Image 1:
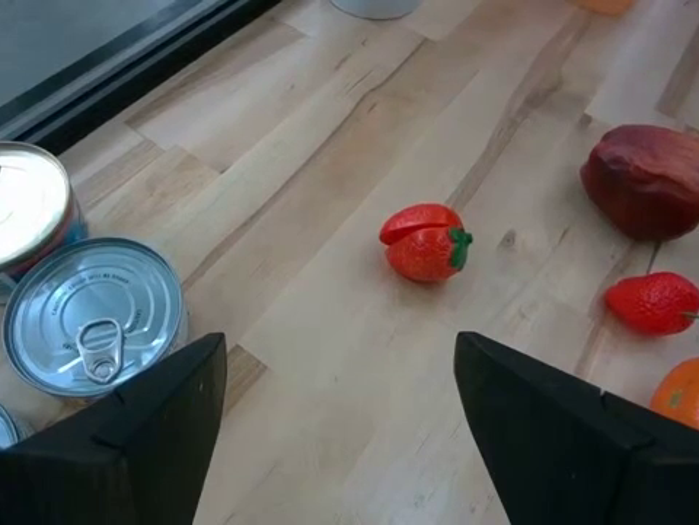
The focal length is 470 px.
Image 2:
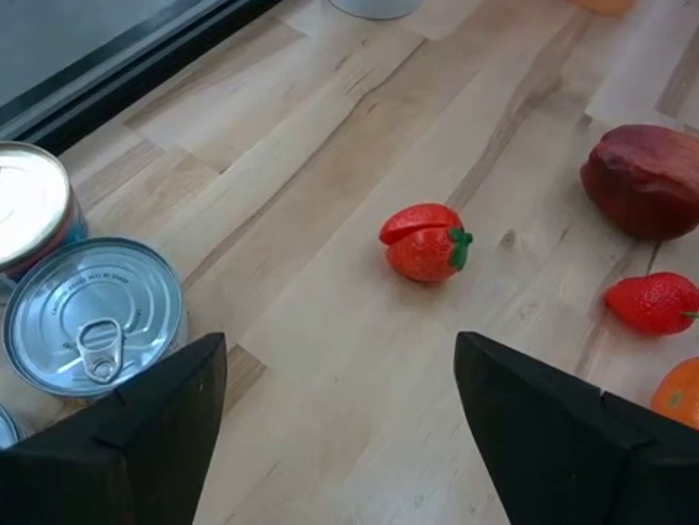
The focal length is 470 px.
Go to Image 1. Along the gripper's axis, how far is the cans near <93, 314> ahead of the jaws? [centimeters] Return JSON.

{"result_cm": 11.3}

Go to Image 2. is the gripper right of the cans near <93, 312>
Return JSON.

{"result": true}

